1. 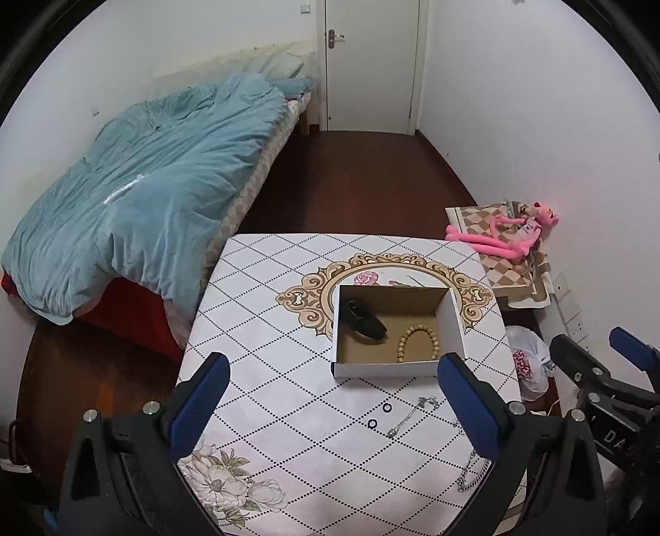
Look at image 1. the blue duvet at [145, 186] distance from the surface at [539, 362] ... 46.1 inches
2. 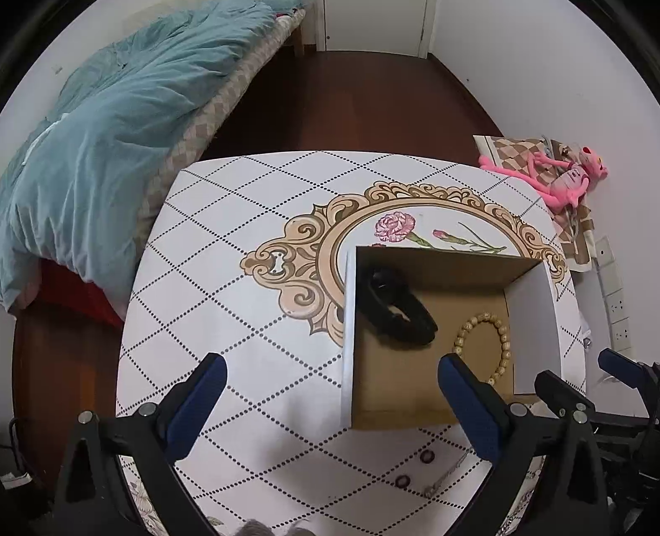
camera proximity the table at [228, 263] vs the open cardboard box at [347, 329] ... The open cardboard box
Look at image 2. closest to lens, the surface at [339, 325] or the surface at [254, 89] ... The surface at [339, 325]
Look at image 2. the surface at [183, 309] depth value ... 9.1 inches
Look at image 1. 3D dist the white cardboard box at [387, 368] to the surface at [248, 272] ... 12.4 inches
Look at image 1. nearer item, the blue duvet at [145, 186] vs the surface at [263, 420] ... The surface at [263, 420]
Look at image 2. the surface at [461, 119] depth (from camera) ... 44.0 inches
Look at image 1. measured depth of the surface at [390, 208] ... 52.8 inches
